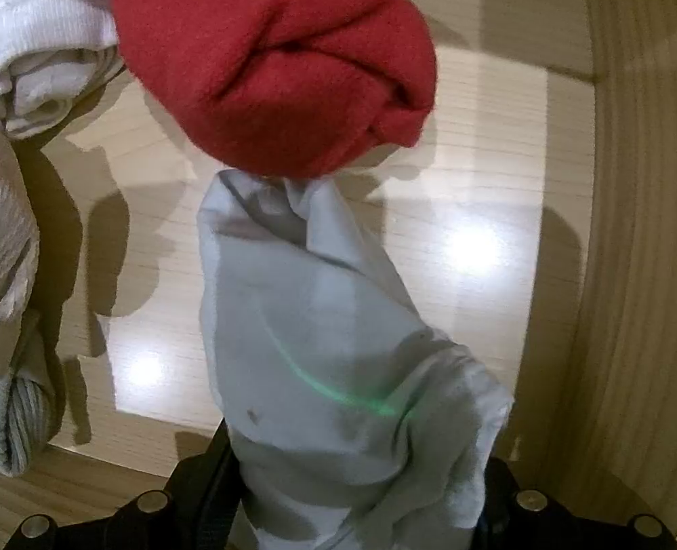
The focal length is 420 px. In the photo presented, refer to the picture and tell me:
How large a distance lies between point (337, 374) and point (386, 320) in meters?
0.016

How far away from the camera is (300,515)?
0.296 feet

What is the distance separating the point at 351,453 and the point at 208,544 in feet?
0.127

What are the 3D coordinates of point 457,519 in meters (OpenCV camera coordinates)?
(0.025, 0.051, 0.075)

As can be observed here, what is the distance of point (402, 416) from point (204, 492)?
0.048m

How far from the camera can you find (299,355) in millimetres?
90

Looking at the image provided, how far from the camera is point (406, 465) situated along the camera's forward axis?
89 millimetres

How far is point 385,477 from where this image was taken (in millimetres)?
88

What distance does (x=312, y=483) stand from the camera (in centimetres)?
8.9

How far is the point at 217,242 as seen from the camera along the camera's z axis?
0.092 metres

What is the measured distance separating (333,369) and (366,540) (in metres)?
0.045

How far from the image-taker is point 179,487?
0.083 metres

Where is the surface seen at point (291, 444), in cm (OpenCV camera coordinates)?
(-1.1, 3.8, 8.9)

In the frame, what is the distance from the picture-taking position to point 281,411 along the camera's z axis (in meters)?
0.090

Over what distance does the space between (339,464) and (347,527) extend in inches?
0.78

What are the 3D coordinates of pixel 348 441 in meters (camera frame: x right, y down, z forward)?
(0.002, 0.037, 0.088)

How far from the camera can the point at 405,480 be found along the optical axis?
87mm

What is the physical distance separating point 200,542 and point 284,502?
25 mm
